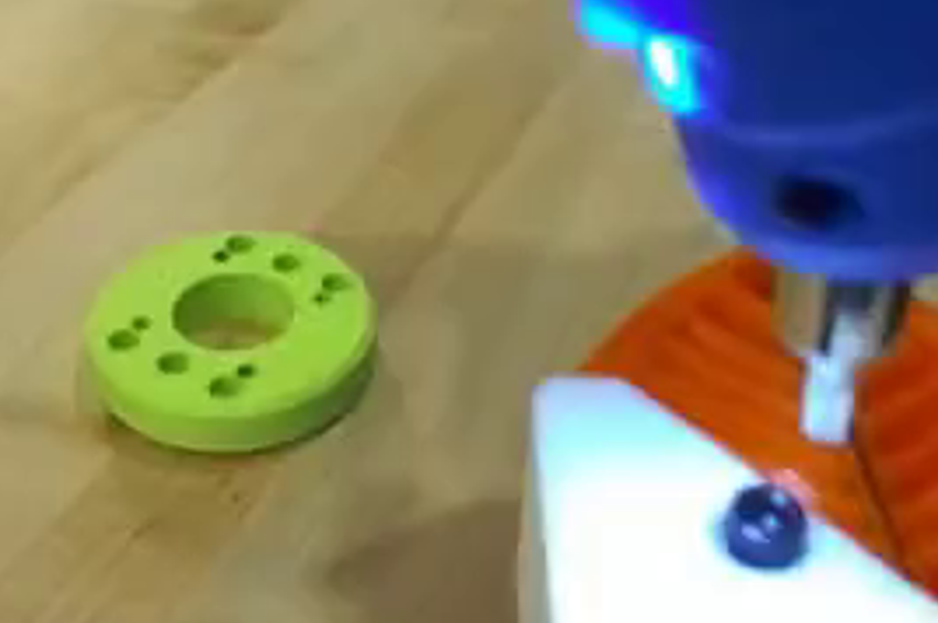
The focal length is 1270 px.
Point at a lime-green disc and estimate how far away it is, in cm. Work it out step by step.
Pixel: (229, 327)
Endpoints: (85, 341), (372, 341)
Span in the image = 372 - 85 = 287 px
Actual span ≈ 8.6 cm
Depth = focal length × actual span / span in the image = 1270 × 8.6 / 287 = 38.1 cm
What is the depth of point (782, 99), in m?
0.089
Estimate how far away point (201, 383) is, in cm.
37.2
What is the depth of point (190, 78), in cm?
55.1
